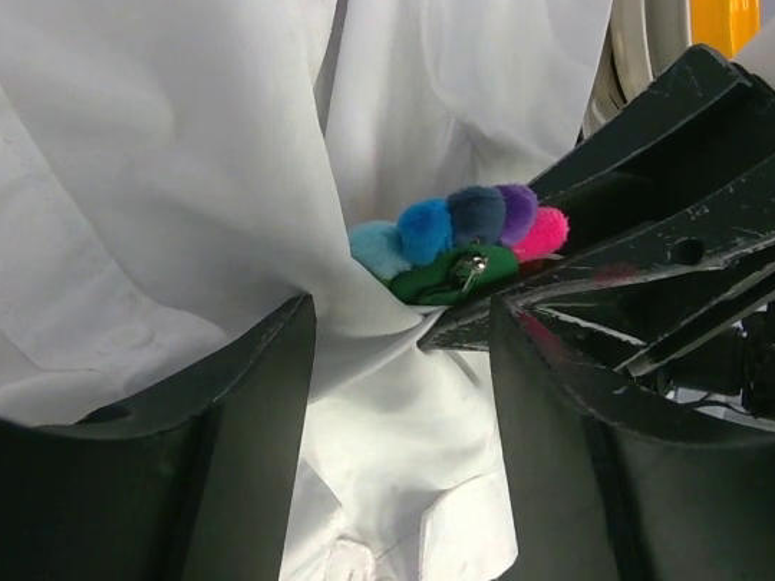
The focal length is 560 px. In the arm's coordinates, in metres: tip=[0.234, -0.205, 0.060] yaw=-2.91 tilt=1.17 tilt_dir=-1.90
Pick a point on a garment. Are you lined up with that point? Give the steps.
Garment: at (184, 86)
Going straight down, the gripper lands at: (366, 307)
Error right in the image ≈ -0.042 m
Error up in the image ≈ 0.057 m
Image right, in the arm's axes = (cos(yaw), sin(yaw)) = (cos(-2.91), sin(-2.91)) = (-0.973, -0.230)
Image up, in the arm's axes = (-sin(yaw), cos(yaw)) = (0.230, -0.973)
Move = error right * image right + error up * image up = -0.042 * (-0.973, -0.230) + 0.057 * (0.230, -0.973) = (0.054, -0.046) m
New position = tip + move = (0.234, -0.205) + (0.054, -0.046) = (0.288, -0.251) m
Length of the move = sqrt(0.054^2 + (-0.046)^2) = 0.071 m
Lined up (within 0.02 m)? 0.071 >= 0.02, so no
